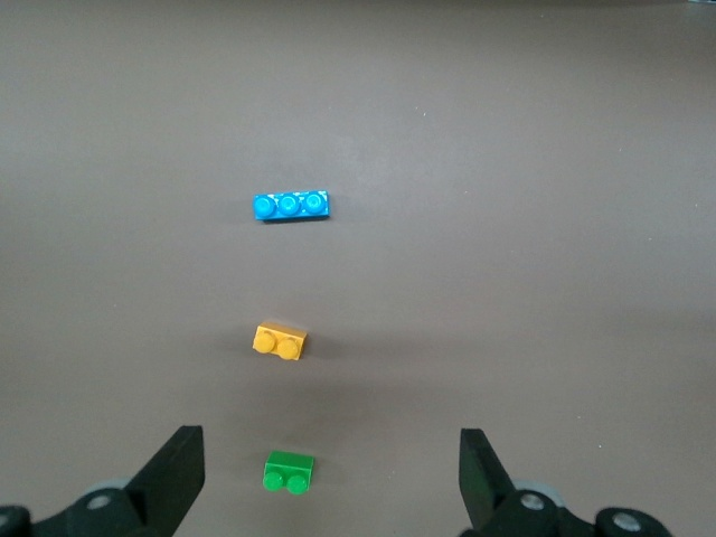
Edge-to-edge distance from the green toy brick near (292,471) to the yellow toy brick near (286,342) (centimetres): 14.7 centimetres
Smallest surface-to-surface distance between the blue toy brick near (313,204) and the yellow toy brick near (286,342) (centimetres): 13.8 centimetres
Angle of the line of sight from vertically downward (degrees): 4°
